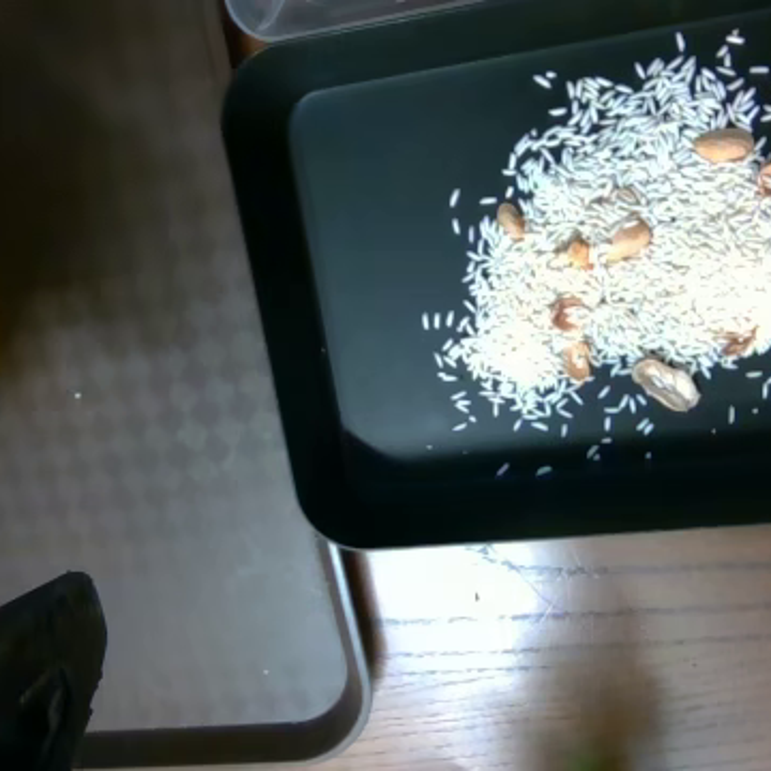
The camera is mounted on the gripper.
the black tray at (380, 116) ahead of fingertips along the tool axis: 21 centimeters
Wrist image vertical direction from the gripper's centerline for the black tray at (380, 116): Up
the black tray at (380, 116) left or right of hand: Left
